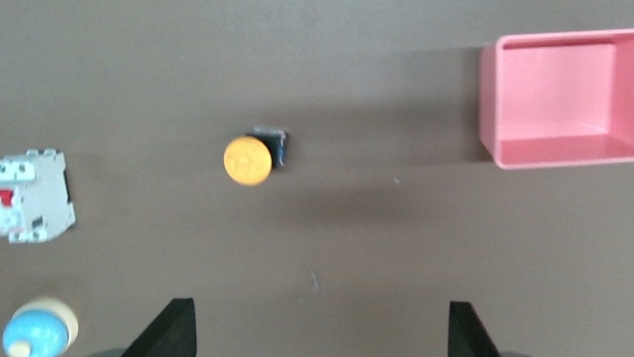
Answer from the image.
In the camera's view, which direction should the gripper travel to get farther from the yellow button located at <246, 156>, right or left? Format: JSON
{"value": "right"}
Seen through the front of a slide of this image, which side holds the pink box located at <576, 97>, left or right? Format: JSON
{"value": "right"}
